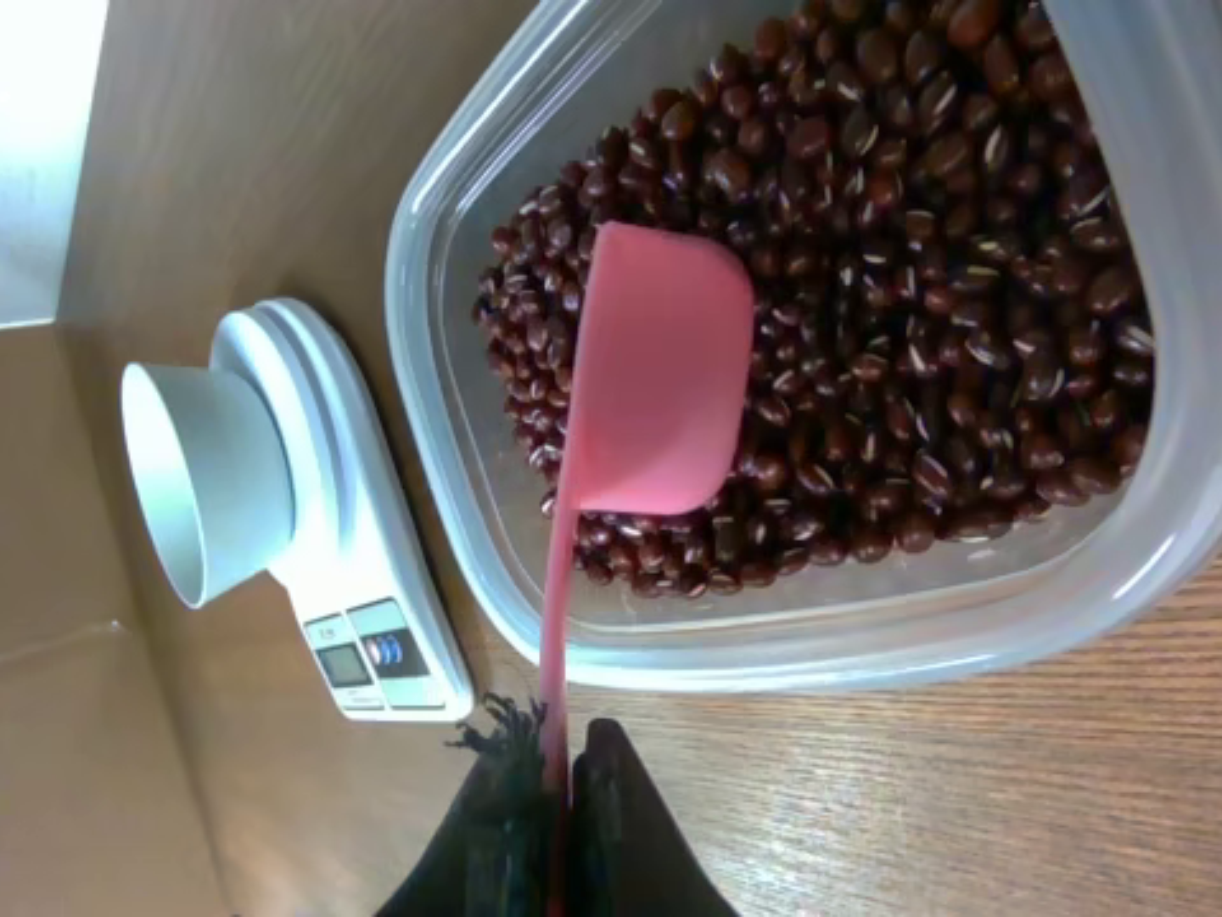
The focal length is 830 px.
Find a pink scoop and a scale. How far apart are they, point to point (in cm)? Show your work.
Pink scoop: pixel (663, 347), depth ~ 11.7 cm
Scale: pixel (344, 561), depth ~ 39.8 cm
Offset across the image ~ 13.9 cm
Depth offset = 39.8 - 11.7 = 28.1 cm
Total distance = sqrt(offset across the image**2 + depth offset**2) = sqrt(13.9**2 + 28.1**2) = 31.3 cm
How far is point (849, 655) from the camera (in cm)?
11.8
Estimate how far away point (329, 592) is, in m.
0.427
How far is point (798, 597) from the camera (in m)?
0.154
